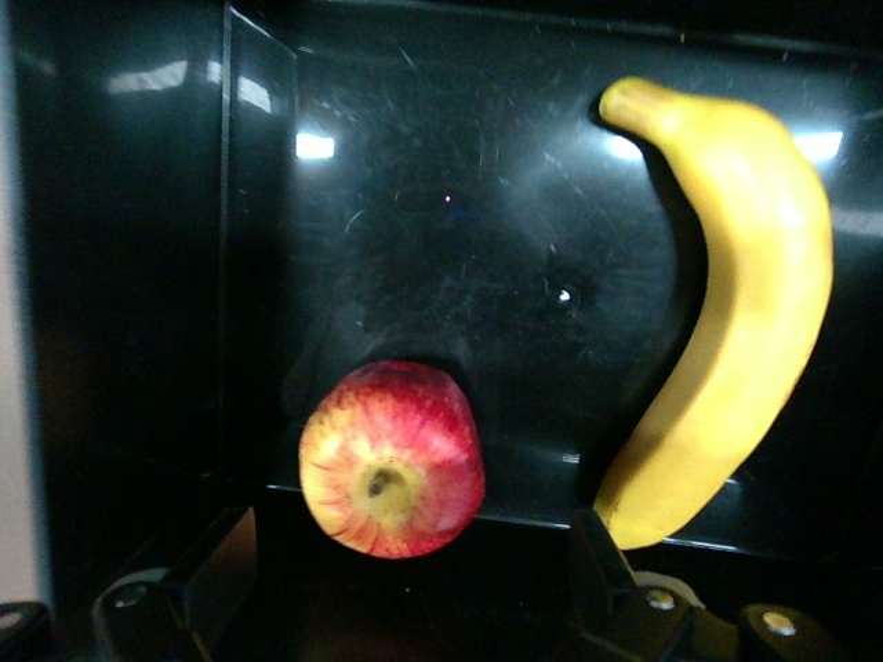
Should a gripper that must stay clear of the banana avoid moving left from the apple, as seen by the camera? no
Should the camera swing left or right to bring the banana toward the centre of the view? right
